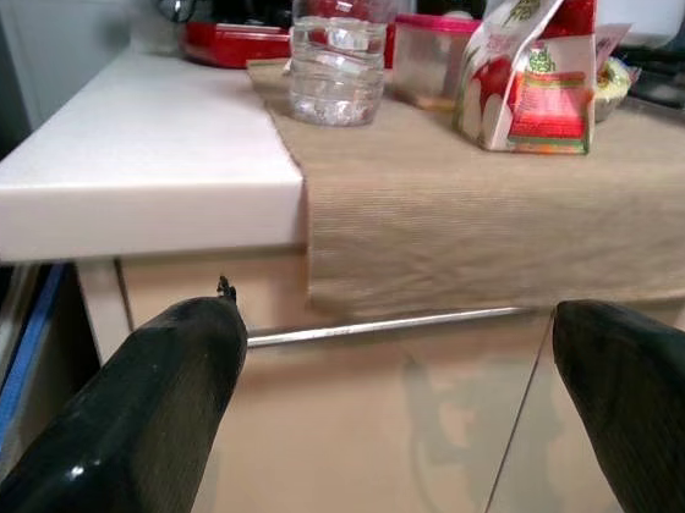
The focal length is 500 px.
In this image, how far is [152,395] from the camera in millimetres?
63

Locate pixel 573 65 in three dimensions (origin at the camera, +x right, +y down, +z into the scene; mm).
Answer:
(133, -110, 285)

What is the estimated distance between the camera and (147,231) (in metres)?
0.234

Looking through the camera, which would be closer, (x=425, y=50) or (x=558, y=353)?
(x=558, y=353)

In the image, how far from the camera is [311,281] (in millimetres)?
255

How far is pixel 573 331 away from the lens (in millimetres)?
93

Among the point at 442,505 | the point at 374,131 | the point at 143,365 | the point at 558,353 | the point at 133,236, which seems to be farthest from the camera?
the point at 442,505

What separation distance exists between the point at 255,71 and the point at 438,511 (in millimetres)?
445

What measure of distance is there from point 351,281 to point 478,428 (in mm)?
227

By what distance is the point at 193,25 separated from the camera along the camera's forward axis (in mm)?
546

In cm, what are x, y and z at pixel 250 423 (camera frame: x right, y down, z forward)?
(-6.2, 11.2, 33.3)

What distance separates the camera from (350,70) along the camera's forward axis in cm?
31.6

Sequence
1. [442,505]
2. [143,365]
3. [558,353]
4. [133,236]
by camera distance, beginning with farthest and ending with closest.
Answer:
[442,505] → [133,236] → [558,353] → [143,365]

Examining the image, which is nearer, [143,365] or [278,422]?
[143,365]

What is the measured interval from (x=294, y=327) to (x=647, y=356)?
22.7cm

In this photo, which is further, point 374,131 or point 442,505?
point 442,505

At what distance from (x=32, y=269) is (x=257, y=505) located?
0.800 feet

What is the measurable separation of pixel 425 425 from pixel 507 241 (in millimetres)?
186

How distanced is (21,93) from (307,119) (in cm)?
59.5

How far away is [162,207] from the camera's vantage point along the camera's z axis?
0.231 m

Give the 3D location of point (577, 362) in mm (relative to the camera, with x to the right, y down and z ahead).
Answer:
(44, 20, 91)

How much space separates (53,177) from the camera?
0.744 feet

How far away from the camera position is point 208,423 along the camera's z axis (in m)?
0.083
